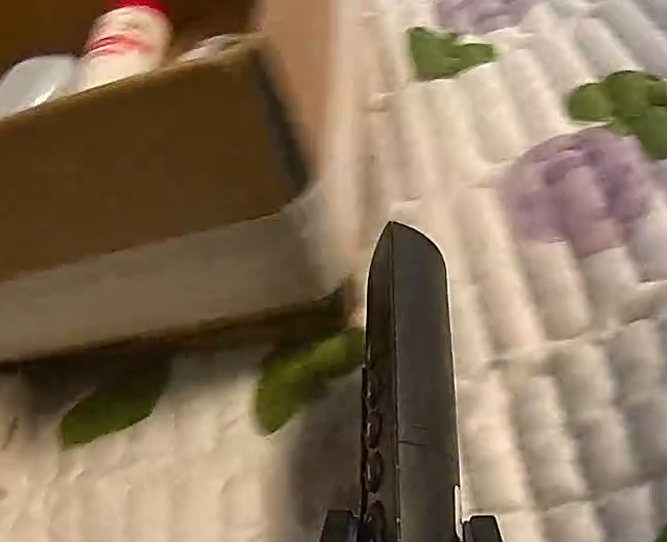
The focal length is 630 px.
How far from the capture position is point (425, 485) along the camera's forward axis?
10.3cm

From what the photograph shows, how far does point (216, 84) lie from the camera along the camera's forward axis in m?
0.107

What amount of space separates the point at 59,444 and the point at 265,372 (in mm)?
75

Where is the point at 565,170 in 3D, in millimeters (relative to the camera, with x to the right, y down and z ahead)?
(70, -33, 184)

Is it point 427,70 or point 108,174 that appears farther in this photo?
point 427,70

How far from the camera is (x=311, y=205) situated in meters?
0.145

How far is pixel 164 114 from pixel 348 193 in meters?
0.071

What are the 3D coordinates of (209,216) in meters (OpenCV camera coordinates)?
(-0.027, -0.012, 0.138)

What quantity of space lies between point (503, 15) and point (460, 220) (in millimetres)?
118

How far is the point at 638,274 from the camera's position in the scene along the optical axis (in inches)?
5.89

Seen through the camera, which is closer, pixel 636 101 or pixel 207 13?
pixel 636 101

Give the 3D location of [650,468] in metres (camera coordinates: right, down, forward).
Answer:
(0.069, 0.042, 0.120)

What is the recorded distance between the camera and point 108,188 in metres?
0.126

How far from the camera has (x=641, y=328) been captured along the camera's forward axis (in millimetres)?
140

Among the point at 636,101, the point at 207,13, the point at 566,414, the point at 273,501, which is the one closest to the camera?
the point at 566,414

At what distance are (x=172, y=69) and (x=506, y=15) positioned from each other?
19.1 centimetres

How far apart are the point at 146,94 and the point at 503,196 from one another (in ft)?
0.383

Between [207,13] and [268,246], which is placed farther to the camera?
[207,13]

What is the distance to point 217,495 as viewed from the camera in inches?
6.66

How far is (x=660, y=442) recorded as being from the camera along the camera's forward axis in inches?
4.75

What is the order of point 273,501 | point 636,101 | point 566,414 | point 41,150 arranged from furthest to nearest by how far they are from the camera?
1. point 636,101
2. point 273,501
3. point 566,414
4. point 41,150

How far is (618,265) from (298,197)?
8.5cm

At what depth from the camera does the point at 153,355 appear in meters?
0.203
